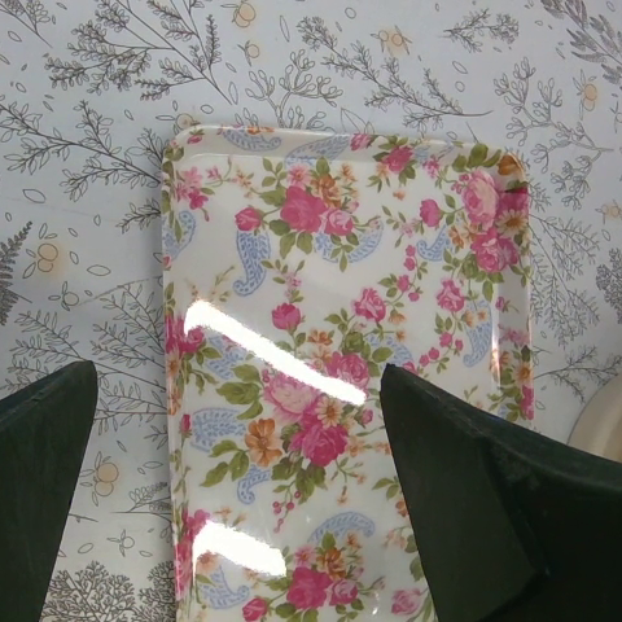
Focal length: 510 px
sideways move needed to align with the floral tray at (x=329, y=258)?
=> The lateral shift required before the jaws line up with the floral tray at (x=329, y=258) is 47 millimetres right.
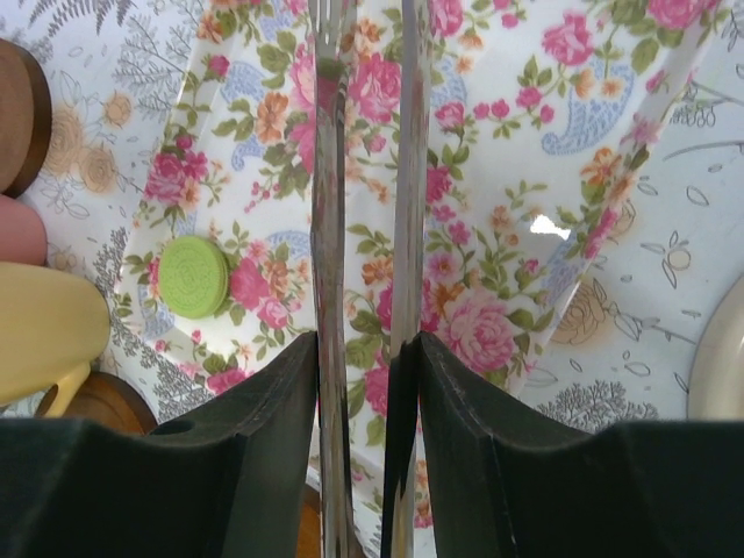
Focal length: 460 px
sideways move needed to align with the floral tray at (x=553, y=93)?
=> The lateral shift required before the jaws line up with the floral tray at (x=553, y=93) is 73 millimetres right.
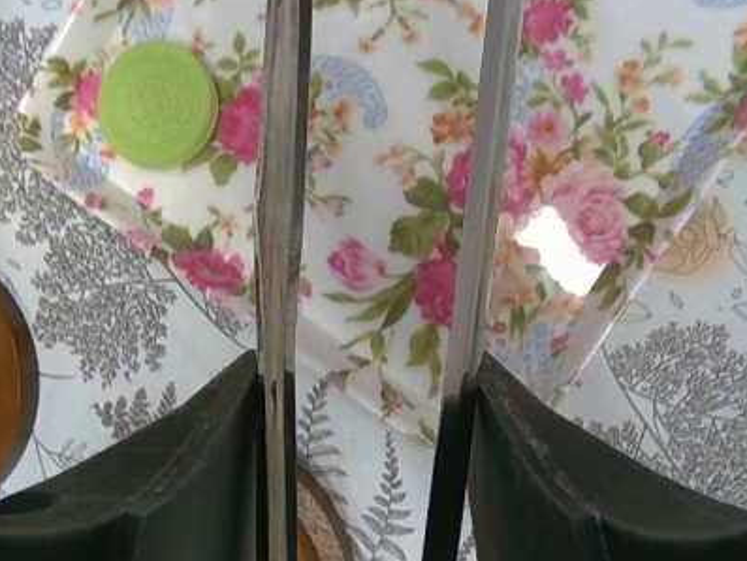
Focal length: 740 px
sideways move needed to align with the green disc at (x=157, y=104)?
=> The lateral shift required before the jaws line up with the green disc at (x=157, y=104) is 75 millimetres left.
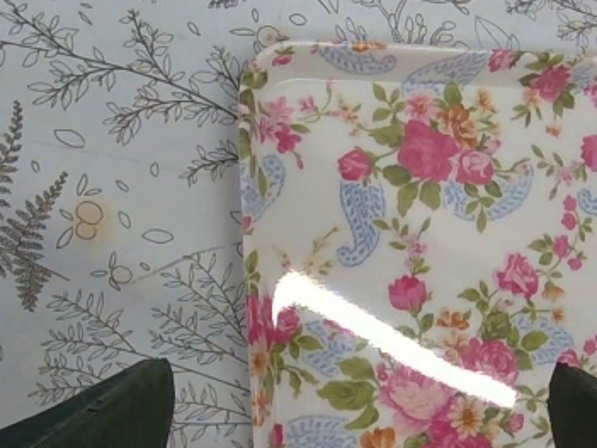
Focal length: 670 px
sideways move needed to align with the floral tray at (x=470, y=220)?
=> The lateral shift required before the jaws line up with the floral tray at (x=470, y=220) is 43 millimetres right.
